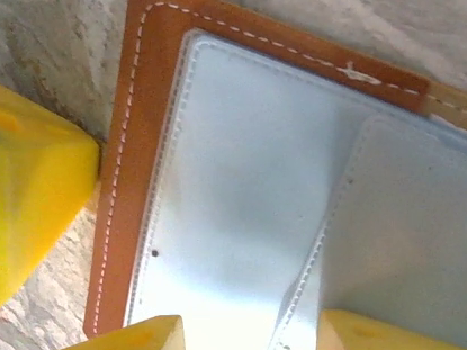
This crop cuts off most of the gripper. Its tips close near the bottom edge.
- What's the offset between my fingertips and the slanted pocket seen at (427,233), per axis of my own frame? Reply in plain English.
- I'd say 1.2 inches to the right, 1.1 inches up and 0.1 inches back.
